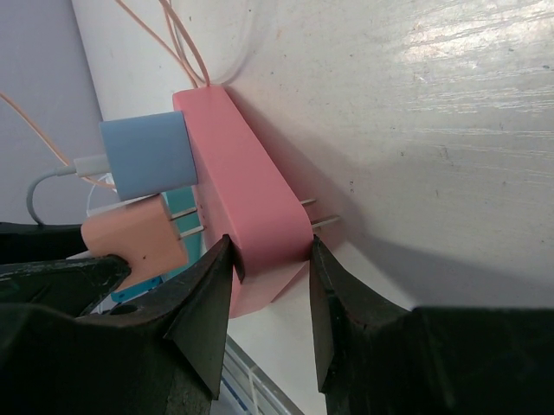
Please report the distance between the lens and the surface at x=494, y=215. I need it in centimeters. 9.9 cm
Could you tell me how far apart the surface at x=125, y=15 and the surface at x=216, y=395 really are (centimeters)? 38.3 cm
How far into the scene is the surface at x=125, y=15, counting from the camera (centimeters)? 35.1 cm
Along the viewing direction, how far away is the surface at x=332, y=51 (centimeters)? 13.3 cm
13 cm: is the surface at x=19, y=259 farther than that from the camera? yes
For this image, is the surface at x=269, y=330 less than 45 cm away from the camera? yes
